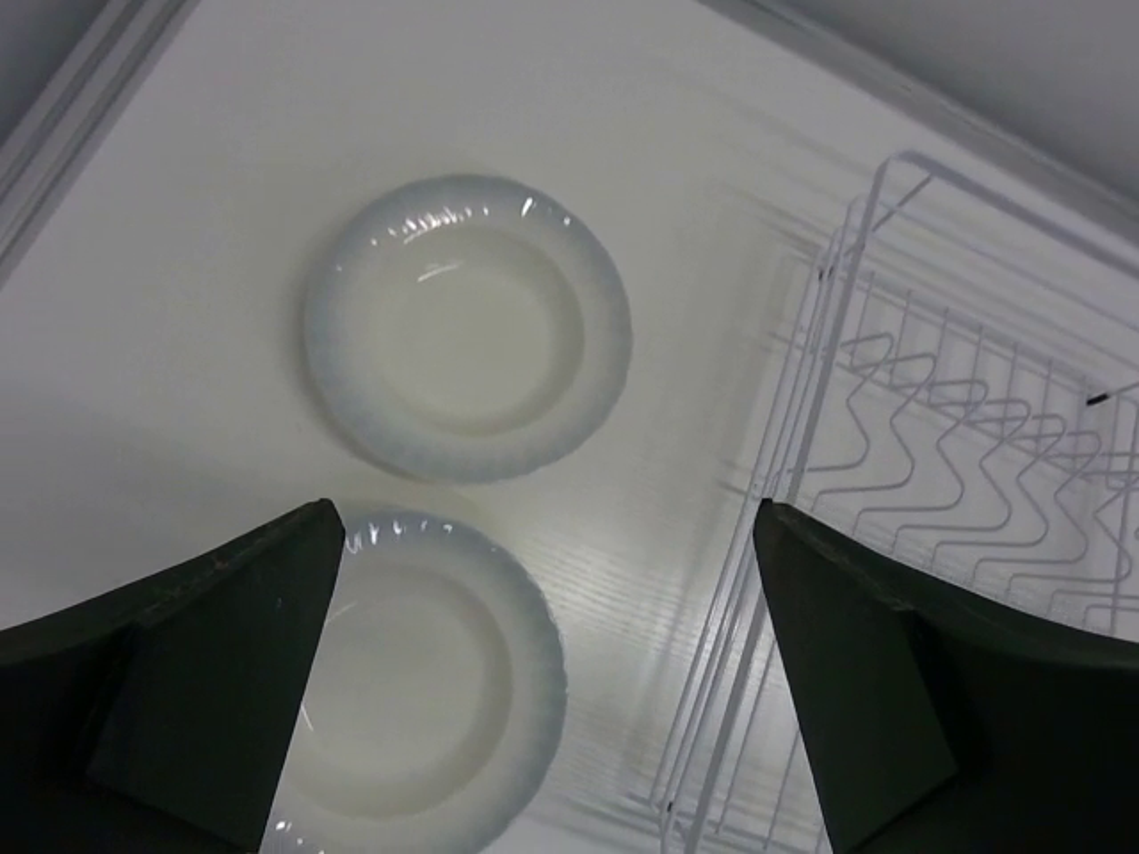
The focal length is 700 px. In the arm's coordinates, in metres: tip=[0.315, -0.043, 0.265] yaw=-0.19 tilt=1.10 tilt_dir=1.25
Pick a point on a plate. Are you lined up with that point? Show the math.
Plate: pixel (468, 328)
Spot straight below the gripper: (454, 555)
Offset right in the picture ≈ 0.006 m
Offset up in the picture ≈ 0.136 m
Picture right, in the arm's axes = (cos(yaw), sin(yaw)) = (cos(-0.19), sin(-0.19)) = (0.982, -0.189)
Picture up, in the arm's axes = (-sin(yaw), cos(yaw)) = (0.189, 0.982)
Move = offset right × picture right + offset up × picture up = 0.006 × (0.982, -0.189) + 0.136 × (0.189, 0.982) = (0.032, 0.132) m
Goal = tip + move = (0.315, -0.043) + (0.032, 0.132) = (0.347, 0.089) m
Length of the move = √(0.032² + 0.132²) = 0.136 m
Lined up (within 0.02 m)? 0.136 ≥ 0.02, so no
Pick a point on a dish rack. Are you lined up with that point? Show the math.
Dish rack: pixel (951, 404)
Spot straight below the gripper: (454, 555)
Offset right in the picture ≈ 0.346 m
Offset up in the picture ≈ 0.103 m
Picture right, in the arm's axes = (cos(yaw), sin(yaw)) = (cos(-0.19), sin(-0.19)) = (0.982, -0.189)
Picture up, in the arm's axes = (-sin(yaw), cos(yaw)) = (0.189, 0.982)
Move = offset right × picture right + offset up × picture up = 0.346 × (0.982, -0.189) + 0.103 × (0.189, 0.982) = (0.359, 0.036) m
Goal = tip + move = (0.315, -0.043) + (0.359, 0.036) = (0.674, -0.007) m
Length of the move = √(0.359² + 0.036²) = 0.361 m
Lined up (within 0.02 m)? 0.361 ≥ 0.02, so no
